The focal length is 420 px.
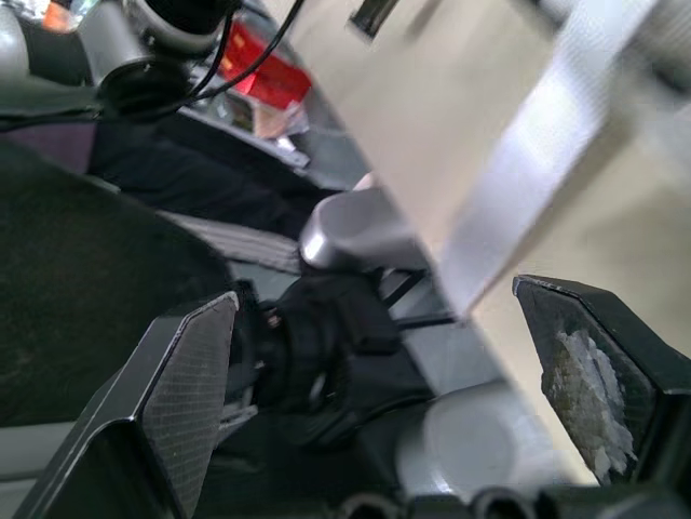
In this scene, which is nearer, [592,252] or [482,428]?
[592,252]

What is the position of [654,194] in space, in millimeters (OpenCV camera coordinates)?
(105, -23, 141)

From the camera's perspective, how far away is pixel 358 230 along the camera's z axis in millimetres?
406

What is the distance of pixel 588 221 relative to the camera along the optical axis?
15.5 cm

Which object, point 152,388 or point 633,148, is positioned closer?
point 152,388

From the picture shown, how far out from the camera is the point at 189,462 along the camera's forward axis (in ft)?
0.242

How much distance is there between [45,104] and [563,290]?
327mm

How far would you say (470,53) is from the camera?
0.213m

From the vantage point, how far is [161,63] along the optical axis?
28.2 cm

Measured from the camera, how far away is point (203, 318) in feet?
0.283

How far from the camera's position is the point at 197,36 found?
10.70 inches

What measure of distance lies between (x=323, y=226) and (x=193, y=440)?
1.123 feet

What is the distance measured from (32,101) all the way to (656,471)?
1.149ft

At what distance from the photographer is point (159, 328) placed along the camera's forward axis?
0.079m

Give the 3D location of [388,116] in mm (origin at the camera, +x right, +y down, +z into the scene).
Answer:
(26, -88, 254)

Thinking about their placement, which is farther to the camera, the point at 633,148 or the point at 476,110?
the point at 476,110

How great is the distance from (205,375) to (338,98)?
254 mm

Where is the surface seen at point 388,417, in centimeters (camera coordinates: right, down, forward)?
(3.2, 11.6, 31.7)

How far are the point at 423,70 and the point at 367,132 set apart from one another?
1.96 inches

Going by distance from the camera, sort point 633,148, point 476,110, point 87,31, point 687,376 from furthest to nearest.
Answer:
point 87,31
point 476,110
point 633,148
point 687,376

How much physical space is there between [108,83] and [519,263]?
11.01 inches

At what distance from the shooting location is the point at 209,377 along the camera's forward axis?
87mm

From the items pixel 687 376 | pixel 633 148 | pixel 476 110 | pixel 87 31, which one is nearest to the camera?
pixel 687 376
